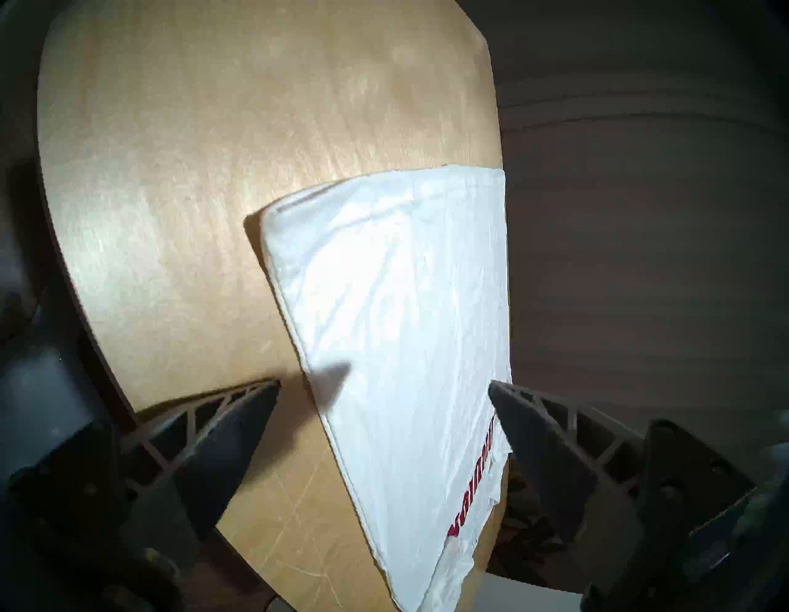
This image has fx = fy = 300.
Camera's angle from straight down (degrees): 59°
